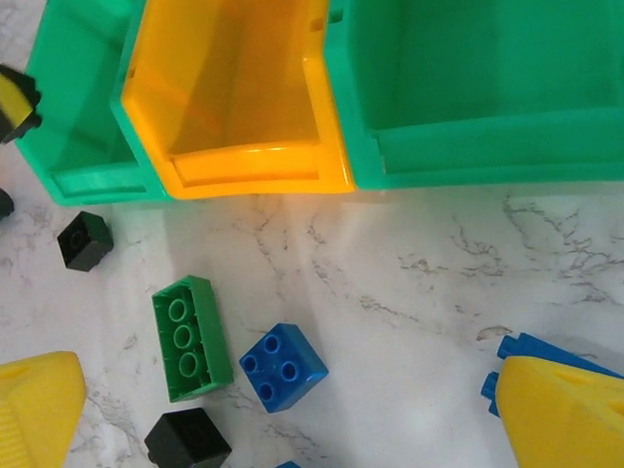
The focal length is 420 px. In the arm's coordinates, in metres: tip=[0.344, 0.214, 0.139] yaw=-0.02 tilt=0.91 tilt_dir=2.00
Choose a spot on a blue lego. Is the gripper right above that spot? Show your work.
Blue lego: pixel (283, 366)
Spot straight below the gripper: (421, 376)
Error right in the picture ≈ -0.059 m
Error up in the picture ≈ 0.004 m
Picture right, in the arm's axes = (cos(yaw), sin(yaw)) = (cos(-0.02), sin(-0.02)) = (1.000, -0.020)
Picture up, in the arm's axes = (-sin(yaw), cos(yaw)) = (0.020, 1.000)
Move = error right × picture right + error up × picture up = -0.059 × (1.000, -0.020) + 0.004 × (0.020, 1.000) = (-0.059, 0.005) m
Target = tip + move = (0.344, 0.214) + (-0.059, 0.005) = (0.285, 0.219) m
Length of the move = √((-0.059)² + 0.005²) = 0.059 m
Lined up (within 0.02 m)? 0.059 ≥ 0.02, so no
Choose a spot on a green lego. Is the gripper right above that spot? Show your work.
Green lego: pixel (192, 337)
Spot straight below the gripper: (421, 376)
Error right in the picture ≈ -0.117 m
Error up in the picture ≈ 0.019 m
Picture right, in the arm's axes = (cos(yaw), sin(yaw)) = (cos(-0.02), sin(-0.02)) = (1.000, -0.020)
Picture up, in the arm's axes = (-sin(yaw), cos(yaw)) = (0.020, 1.000)
Move = error right × picture right + error up × picture up = -0.117 × (1.000, -0.020) + 0.019 × (0.020, 1.000) = (-0.117, 0.021) m
Target = tip + move = (0.344, 0.214) + (-0.117, 0.021) = (0.227, 0.235) m
Length of the move = √((-0.117)² + 0.021²) = 0.119 m
Lined up (within 0.02 m)? 0.119 ≥ 0.02, so no
